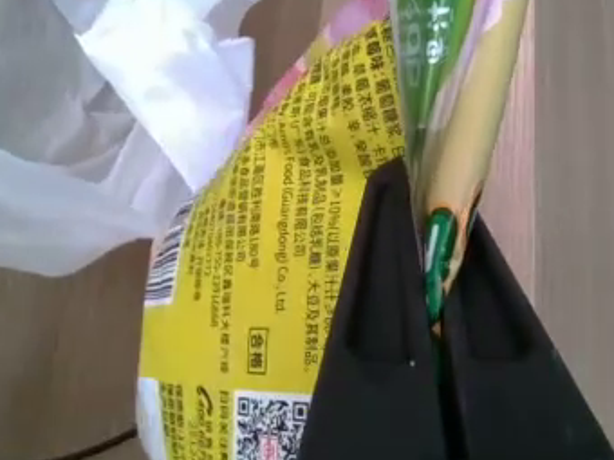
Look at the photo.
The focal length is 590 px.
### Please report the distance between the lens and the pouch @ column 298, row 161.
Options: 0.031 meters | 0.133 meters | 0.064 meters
0.133 meters

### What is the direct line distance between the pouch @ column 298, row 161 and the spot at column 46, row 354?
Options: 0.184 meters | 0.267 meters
0.267 meters

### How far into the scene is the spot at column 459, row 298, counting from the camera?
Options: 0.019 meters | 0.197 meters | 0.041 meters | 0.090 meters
0.090 meters

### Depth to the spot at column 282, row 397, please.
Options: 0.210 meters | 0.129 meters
0.129 meters

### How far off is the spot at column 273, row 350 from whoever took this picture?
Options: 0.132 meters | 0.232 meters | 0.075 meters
0.132 meters

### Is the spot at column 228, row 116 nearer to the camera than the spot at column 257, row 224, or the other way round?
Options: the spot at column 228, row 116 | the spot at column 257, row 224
the spot at column 257, row 224

